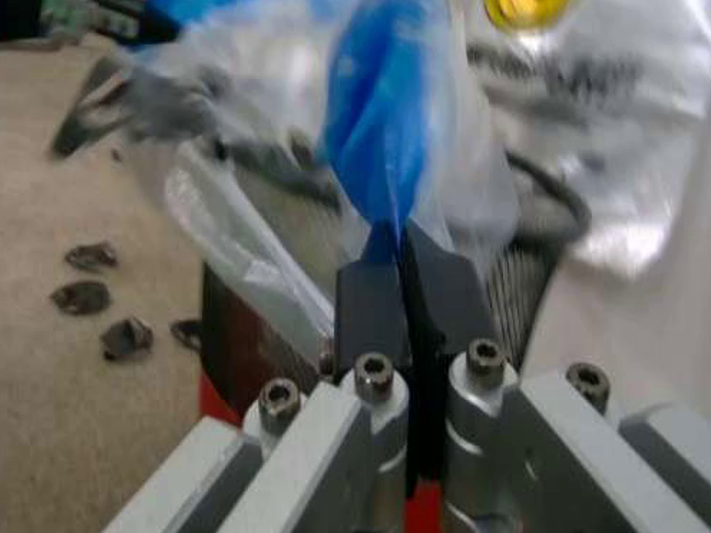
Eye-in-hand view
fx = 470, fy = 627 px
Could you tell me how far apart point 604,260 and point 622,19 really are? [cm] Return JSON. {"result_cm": 14.7}
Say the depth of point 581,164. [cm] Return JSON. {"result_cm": 41.0}
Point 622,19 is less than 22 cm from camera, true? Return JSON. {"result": false}
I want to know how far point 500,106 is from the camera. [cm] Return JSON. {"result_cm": 47.1}
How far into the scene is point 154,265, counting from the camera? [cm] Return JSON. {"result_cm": 67.9}
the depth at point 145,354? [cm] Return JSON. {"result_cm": 52.5}
